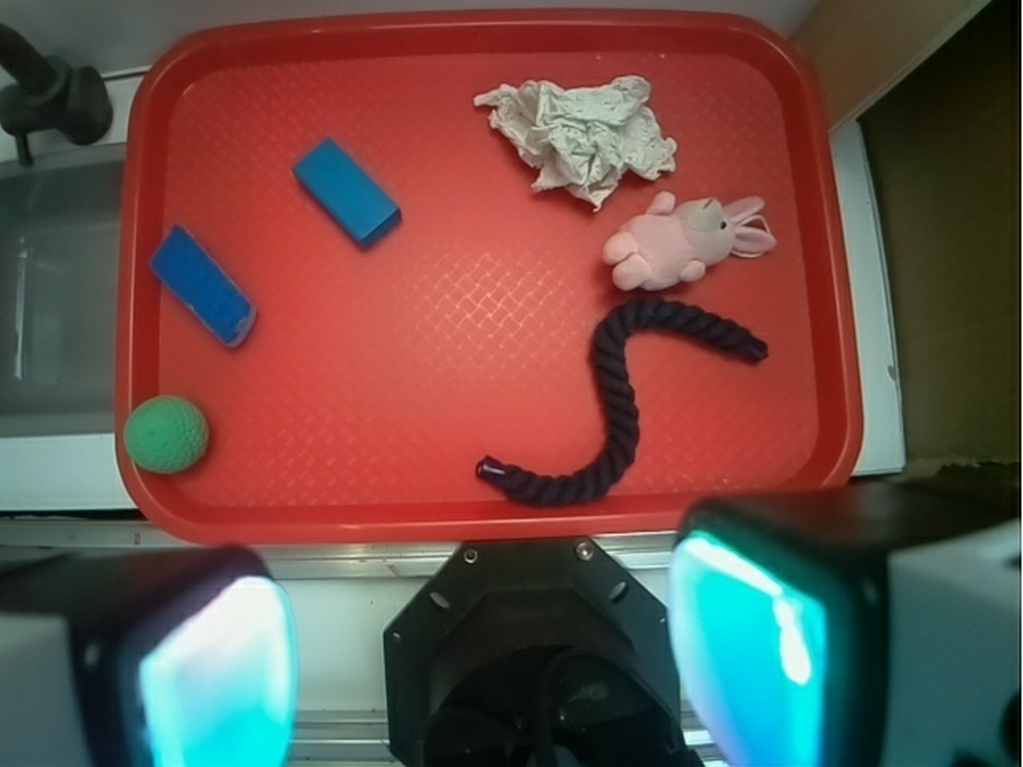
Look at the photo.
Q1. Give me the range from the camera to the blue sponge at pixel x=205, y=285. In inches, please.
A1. 11

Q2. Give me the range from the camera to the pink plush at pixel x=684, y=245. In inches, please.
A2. 11

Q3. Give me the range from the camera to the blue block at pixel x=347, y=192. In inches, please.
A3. 11

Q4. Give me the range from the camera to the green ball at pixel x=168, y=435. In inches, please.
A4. 11

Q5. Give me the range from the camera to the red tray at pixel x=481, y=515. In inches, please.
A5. 11

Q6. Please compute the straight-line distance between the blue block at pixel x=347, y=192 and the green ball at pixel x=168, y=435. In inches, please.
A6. 6

